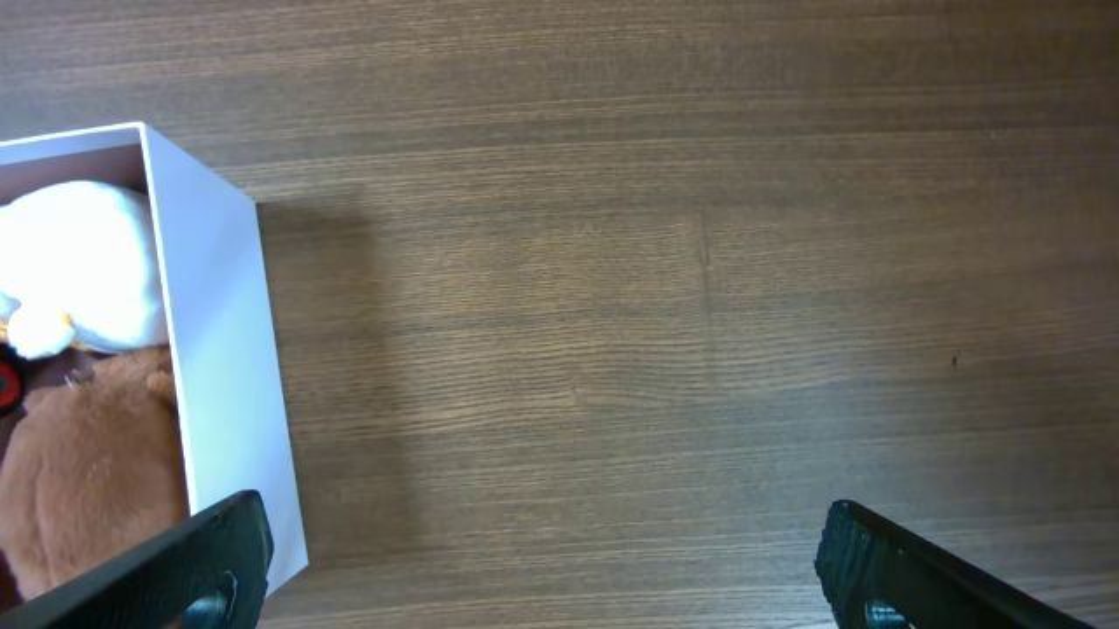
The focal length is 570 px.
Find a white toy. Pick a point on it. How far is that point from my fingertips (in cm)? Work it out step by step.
Where the fingertips would meet: pixel (552, 520), depth ~ 9.5 cm
White toy: pixel (79, 264), depth ~ 21.9 cm
Ahead = object depth - fingertip depth = 21.9 - 9.5 = 12.4 cm
Right of the fingertips ~ -18.5 cm
Down from the fingertips ~ -5.4 cm
Straight-line distance = sqrt(ahead**2 + right**2 + down**2) = sqrt(12.4**2 + (-18.5)**2 + (-5.4)**2) = 22.9 cm
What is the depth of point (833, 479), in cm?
29.7
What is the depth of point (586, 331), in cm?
30.0
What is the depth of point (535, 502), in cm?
28.7
